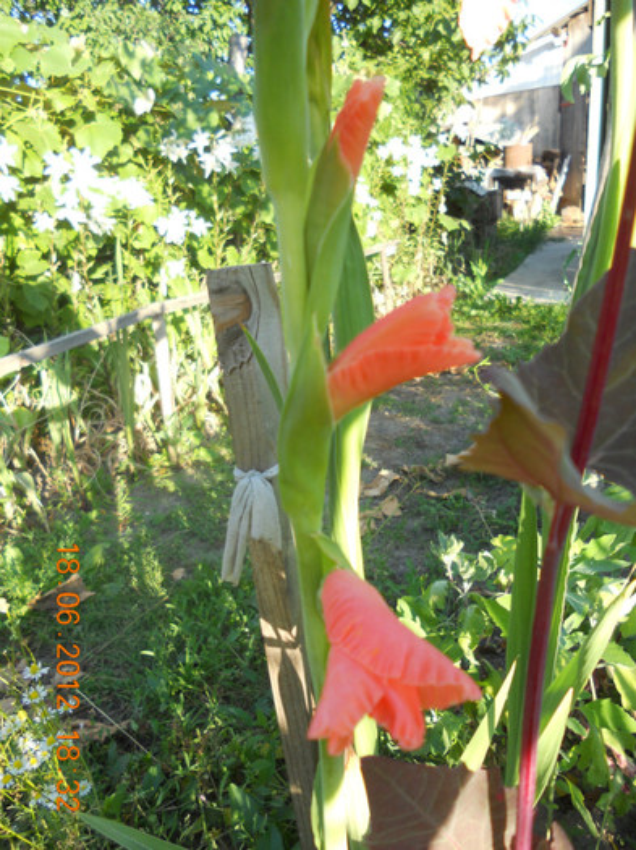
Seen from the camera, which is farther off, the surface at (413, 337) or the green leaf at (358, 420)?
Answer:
The green leaf at (358, 420).
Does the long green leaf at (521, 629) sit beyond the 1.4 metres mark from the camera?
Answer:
No.
